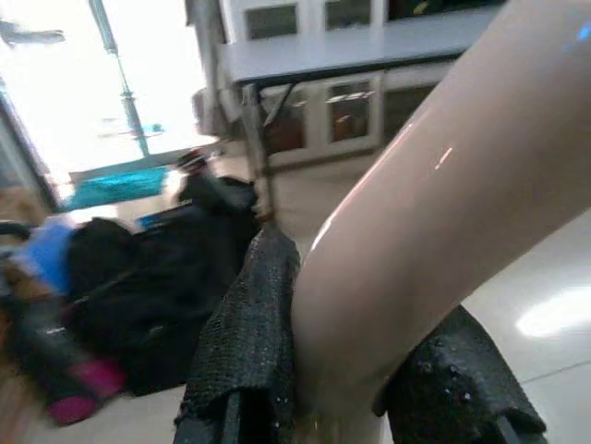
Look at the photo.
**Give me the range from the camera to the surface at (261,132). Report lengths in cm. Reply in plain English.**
The distance from the camera to the surface at (261,132) is 94.2 cm.

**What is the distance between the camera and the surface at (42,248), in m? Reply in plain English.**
The surface at (42,248) lies at roughly 0.961 m from the camera.

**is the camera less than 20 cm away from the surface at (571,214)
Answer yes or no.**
Yes.

